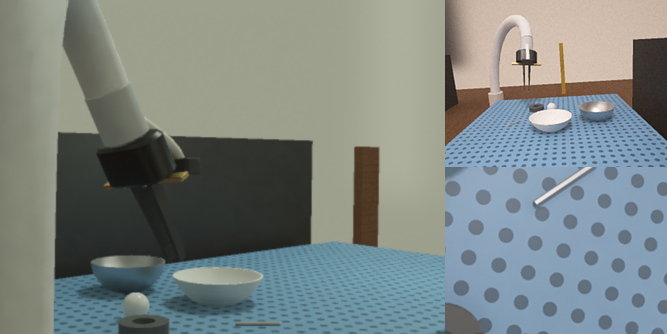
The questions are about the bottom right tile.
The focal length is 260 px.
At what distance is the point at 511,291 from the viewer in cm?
21.0

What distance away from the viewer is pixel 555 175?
234 millimetres

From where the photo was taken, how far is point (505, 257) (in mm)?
212

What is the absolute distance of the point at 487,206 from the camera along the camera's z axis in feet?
0.697

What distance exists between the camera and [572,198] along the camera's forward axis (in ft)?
0.775

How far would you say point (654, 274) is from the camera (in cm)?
25.2
